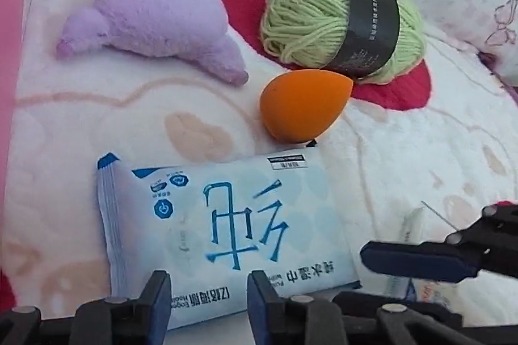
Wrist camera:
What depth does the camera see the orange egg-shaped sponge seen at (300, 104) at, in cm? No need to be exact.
About 21 centimetres

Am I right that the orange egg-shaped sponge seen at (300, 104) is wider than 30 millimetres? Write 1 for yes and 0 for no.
1

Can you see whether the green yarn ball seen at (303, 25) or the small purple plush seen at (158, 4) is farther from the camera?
The green yarn ball

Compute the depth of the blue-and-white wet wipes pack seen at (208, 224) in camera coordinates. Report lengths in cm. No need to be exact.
About 18 centimetres

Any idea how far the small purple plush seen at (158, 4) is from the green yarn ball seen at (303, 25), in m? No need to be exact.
About 0.09 metres

